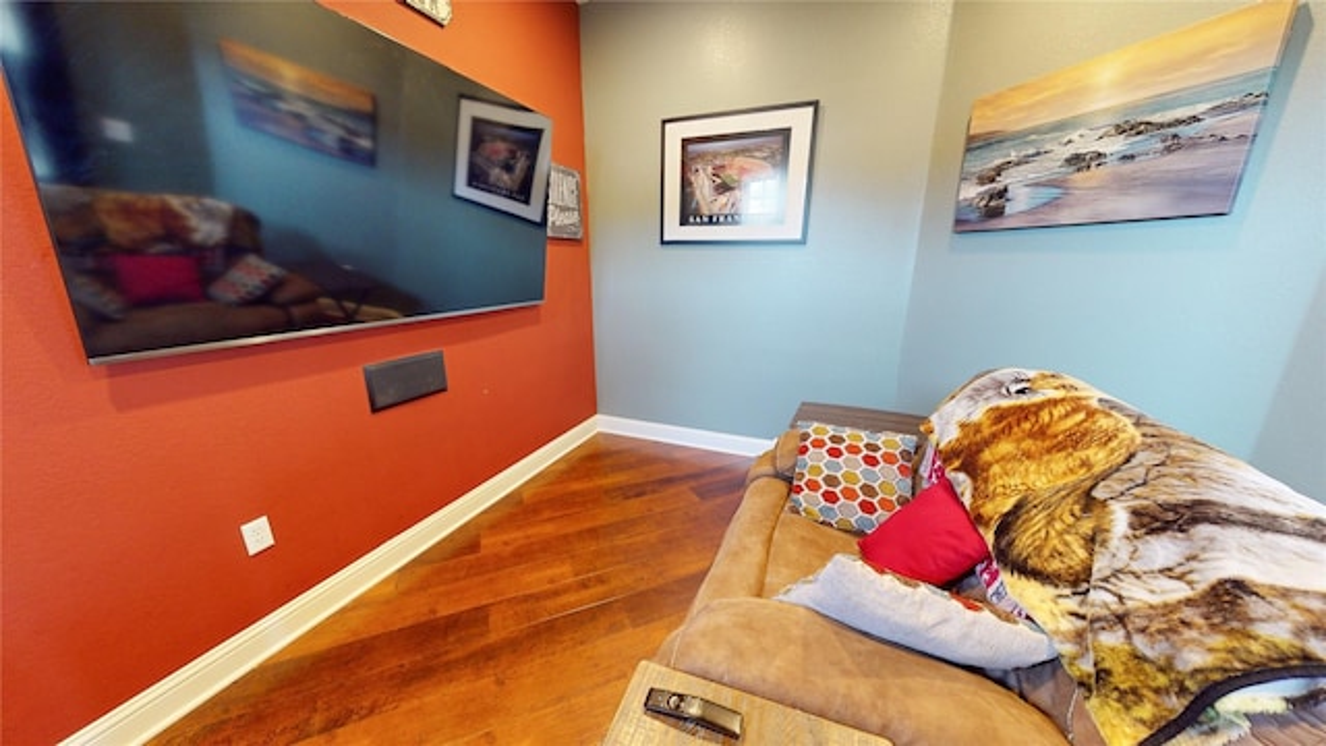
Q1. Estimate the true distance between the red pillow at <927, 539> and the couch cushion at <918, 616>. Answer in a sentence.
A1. The distance from the red pillow at <927, 539> to the couch cushion at <918, 616> is 0.35 m.

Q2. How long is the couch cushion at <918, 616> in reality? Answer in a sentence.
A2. At full length, the couch cushion at <918, 616> measures close to 0.49 m.

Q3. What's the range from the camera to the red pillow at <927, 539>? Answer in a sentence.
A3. The estimated depth of the red pillow at <927, 539> from the camera is 1.22 m.

